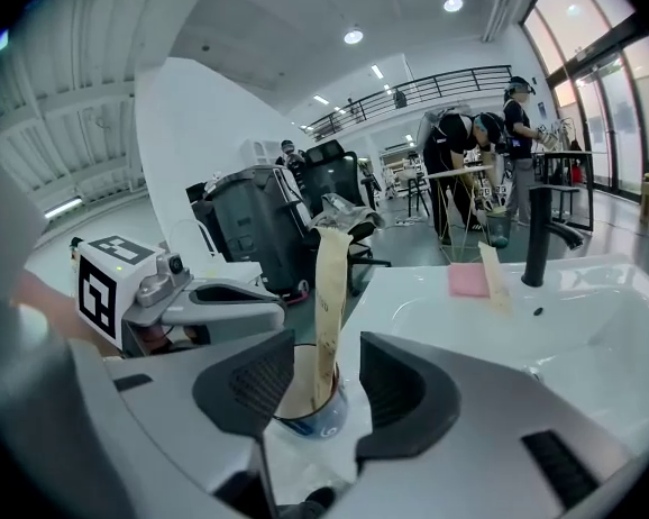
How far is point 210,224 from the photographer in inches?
54.82

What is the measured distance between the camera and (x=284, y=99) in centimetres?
348.1

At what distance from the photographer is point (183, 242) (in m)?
1.03

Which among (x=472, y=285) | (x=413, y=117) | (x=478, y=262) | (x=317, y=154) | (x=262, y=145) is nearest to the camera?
(x=472, y=285)

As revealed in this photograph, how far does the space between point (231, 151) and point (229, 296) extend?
2834 mm

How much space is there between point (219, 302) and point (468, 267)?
42.9 centimetres

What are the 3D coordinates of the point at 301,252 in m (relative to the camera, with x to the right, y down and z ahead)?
(-0.184, -0.058, 1.350)

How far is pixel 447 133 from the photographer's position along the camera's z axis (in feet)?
3.15

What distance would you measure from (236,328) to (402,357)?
128 millimetres

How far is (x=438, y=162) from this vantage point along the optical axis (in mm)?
1167

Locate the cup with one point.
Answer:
(309, 417)

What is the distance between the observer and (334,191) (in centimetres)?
135.1

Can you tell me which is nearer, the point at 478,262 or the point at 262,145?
the point at 478,262

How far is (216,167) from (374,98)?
5071 millimetres

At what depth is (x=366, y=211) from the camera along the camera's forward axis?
3.483 ft

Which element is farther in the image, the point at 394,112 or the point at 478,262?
the point at 394,112

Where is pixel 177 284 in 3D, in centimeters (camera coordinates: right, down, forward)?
(-15.1, 2.7, 14.5)

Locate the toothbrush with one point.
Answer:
(328, 303)

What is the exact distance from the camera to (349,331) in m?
0.29
